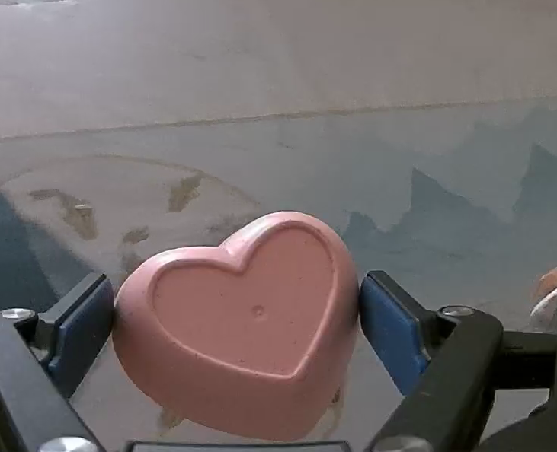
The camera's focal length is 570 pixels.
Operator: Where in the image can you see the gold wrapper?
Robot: gold wrapper not found
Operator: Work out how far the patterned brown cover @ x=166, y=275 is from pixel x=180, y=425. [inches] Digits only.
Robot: not in view
Operator: How far is pixel x=439, y=340 from pixel x=443, y=133? [inches] Digits only.
Robot: 13.4
Operator: Locate the pink heart dish with one point.
Robot: x=239, y=342
